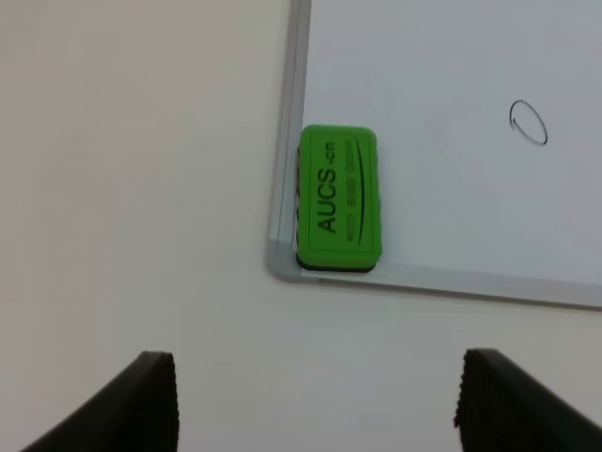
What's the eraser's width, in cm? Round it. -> 6
